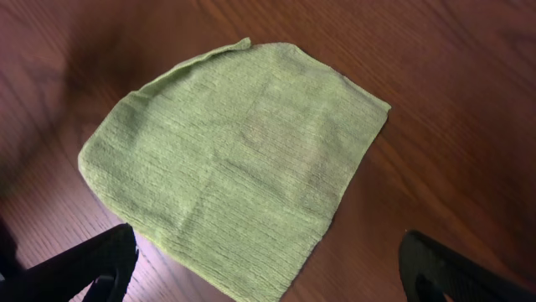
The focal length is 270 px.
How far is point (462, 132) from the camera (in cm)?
32.8
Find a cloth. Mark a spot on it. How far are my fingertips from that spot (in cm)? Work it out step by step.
Where the fingertips would meet: at (265, 249), depth ≈ 9.5 cm
Cloth: at (220, 158), depth ≈ 33.4 cm
Ahead = object depth - fingertip depth = 33.4 - 9.5 = 23.9 cm
Right of the fingertips ≈ -5.5 cm
Down from the fingertips ≈ -2.5 cm
Distance = √(ahead² + right² + down²) = √(23.9² + (-5.5)² + (-2.5)²) = 24.7 cm
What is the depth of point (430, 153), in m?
0.326
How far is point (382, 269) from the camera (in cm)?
30.8
